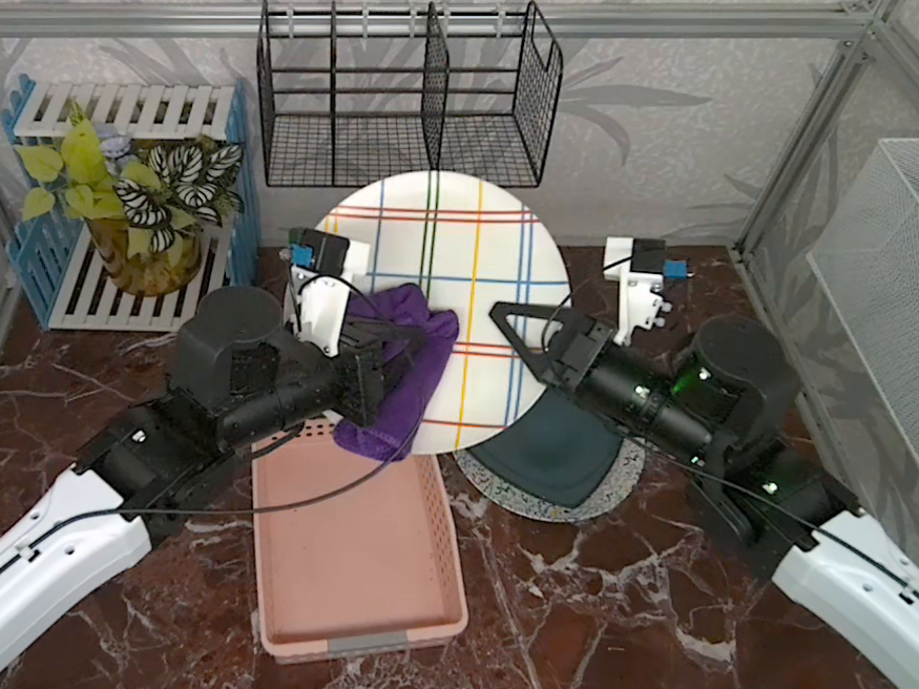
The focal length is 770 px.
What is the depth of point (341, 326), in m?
0.585
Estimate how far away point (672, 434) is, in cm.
58.0
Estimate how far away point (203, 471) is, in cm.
50.7
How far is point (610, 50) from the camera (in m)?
1.024
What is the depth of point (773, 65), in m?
1.038
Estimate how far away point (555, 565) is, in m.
0.904
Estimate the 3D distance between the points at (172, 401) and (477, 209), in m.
0.322
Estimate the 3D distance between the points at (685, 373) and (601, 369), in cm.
7.5
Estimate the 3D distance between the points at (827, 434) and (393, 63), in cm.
78.1
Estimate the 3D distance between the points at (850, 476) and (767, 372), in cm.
67.9
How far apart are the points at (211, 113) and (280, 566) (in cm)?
57.0
